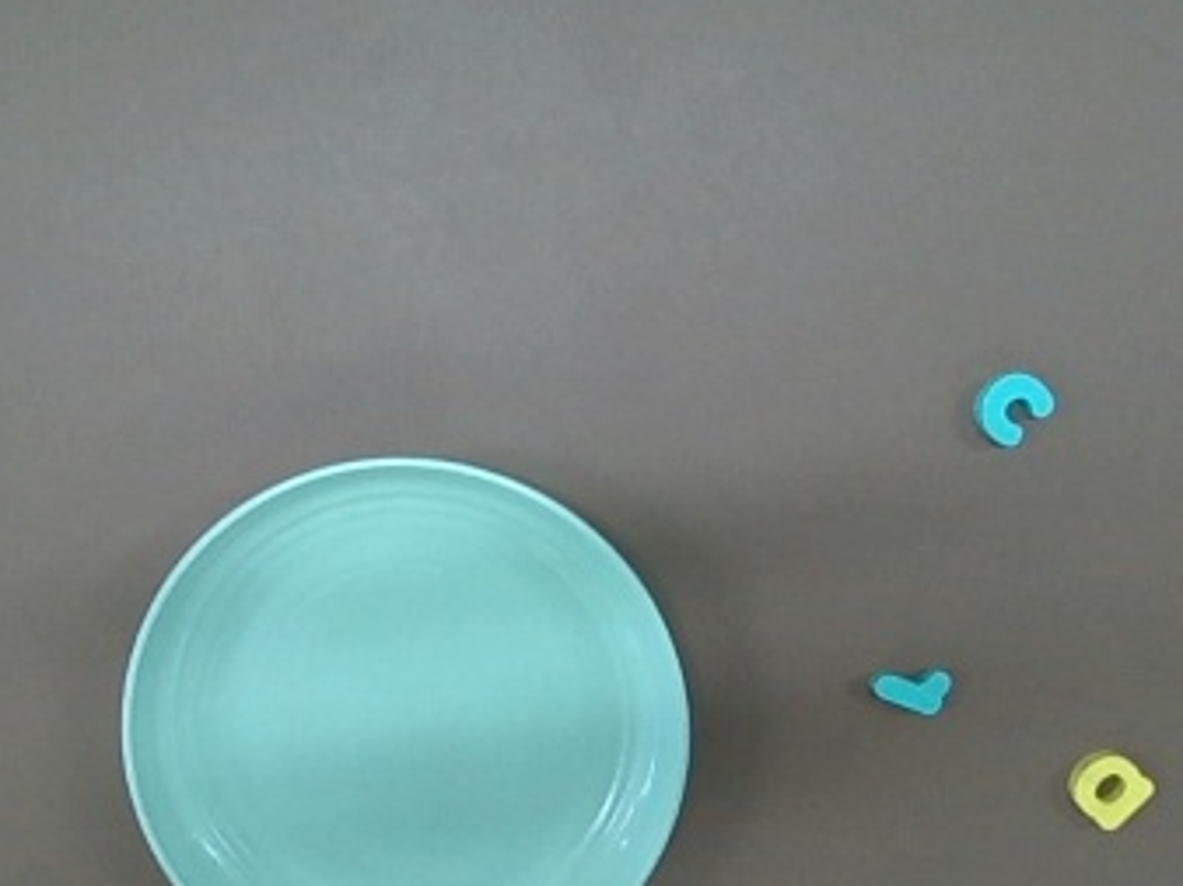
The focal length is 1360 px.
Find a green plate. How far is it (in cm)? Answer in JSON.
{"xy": [407, 705], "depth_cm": 49.3}
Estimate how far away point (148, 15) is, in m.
0.453
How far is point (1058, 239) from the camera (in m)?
0.461
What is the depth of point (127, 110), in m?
0.459
